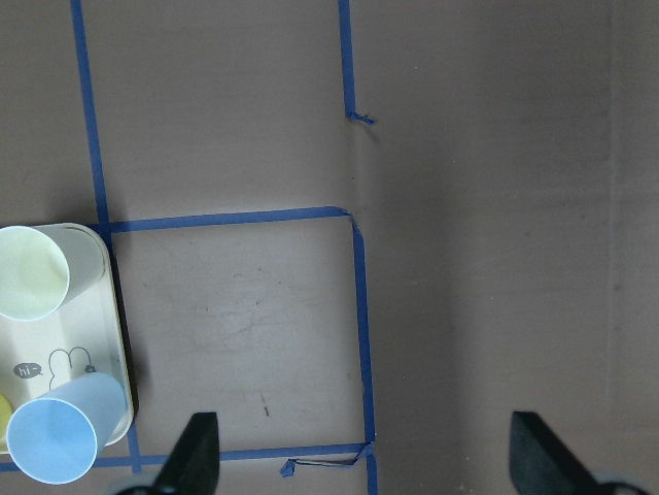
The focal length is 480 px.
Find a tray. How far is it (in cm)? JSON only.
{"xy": [48, 351], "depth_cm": 47.1}
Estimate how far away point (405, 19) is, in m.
0.424
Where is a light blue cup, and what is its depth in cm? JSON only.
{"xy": [58, 432], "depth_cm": 44.0}
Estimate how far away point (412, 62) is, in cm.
42.9
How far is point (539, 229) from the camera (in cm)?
45.1
